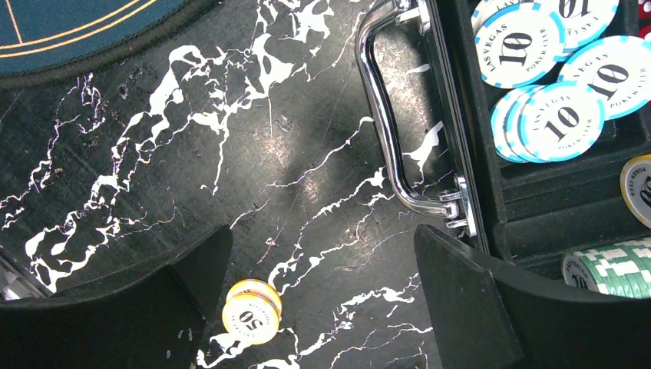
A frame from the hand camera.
Need depth of the worktop near (269, 115) from the camera. (Unit: centimetres) Answer: The camera is 20.1 cm from the worktop near (269, 115).
How much extra depth does point (323, 289) have over the open case near (537, 216)? (Unit: centimetres) Answer: by 3.8 cm
Point (355, 324) vs point (295, 127): is the first one nearer the camera? Yes or no? Answer: no
How far is the open case near (537, 216) from point (615, 253)? (Unit: centimetres) Answer: Around 3.8 cm.
Find how much deeper point (266, 352) is than point (615, 253) in this image. (Unit: centimetres) Answer: Estimated 8.0 cm.
camera to point (163, 129) distance pls
(Unit: centimetres) Answer: About 21.0 cm from the camera.
From the camera, how far is point (233, 264)? (Unit: centimetres) Answer: About 23.0 cm.
How far do you reckon the worktop near (269, 115) is from point (266, 352)? (Unit: centimetres) Answer: My estimate is 17.3 cm.
